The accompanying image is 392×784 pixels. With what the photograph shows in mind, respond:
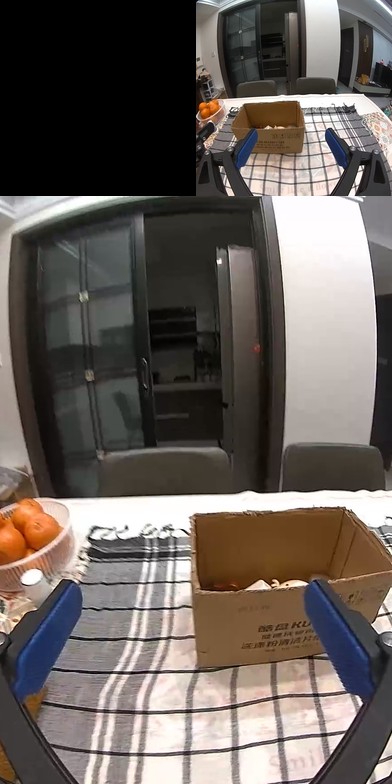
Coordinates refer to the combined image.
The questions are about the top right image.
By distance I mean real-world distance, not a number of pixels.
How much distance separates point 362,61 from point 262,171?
10.253 feet

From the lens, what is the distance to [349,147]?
0.222 feet

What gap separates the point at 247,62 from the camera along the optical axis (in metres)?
1.42

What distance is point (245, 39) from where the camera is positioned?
3.942 ft

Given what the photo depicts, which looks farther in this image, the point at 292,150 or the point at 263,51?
the point at 263,51

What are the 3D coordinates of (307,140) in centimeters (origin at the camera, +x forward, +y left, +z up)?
(37.0, -5.9, -18.0)

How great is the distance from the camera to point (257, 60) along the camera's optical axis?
1.42 meters

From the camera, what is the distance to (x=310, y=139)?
0.37 meters

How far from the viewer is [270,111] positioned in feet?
1.24

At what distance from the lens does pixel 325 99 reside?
0.67 metres

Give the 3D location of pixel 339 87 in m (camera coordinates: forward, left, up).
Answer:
(2.758, -1.486, 0.351)

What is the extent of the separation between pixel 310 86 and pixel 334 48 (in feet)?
3.38

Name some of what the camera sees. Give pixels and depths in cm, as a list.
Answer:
- open cardboard box [277,141]: 26.3 cm
- checked cloth [327,120]: 47.3 cm

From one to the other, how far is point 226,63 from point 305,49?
1468 millimetres

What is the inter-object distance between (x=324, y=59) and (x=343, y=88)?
1.75 m

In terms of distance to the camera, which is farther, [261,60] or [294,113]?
[261,60]

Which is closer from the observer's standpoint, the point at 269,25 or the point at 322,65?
the point at 322,65

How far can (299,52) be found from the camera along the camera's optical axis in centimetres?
144.0
